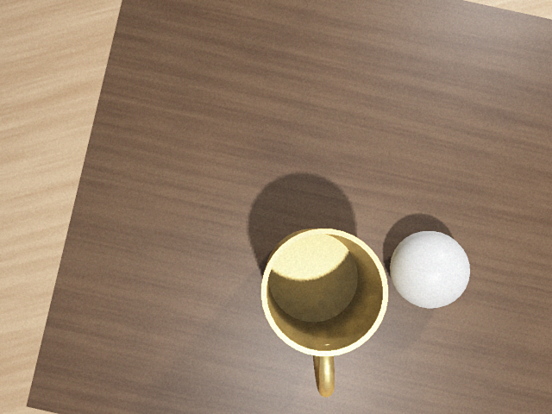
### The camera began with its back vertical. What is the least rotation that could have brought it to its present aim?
Roughly 88 degrees

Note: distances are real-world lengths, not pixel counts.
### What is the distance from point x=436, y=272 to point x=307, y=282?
Roughly 0.10 meters

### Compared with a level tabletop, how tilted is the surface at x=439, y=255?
Roughly 24 degrees

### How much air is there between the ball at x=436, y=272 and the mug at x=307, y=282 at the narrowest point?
Roughly 0.02 meters

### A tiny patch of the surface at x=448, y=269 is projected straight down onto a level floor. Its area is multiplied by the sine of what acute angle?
Roughly 79 degrees

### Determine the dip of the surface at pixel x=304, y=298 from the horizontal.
Roughly 0 degrees

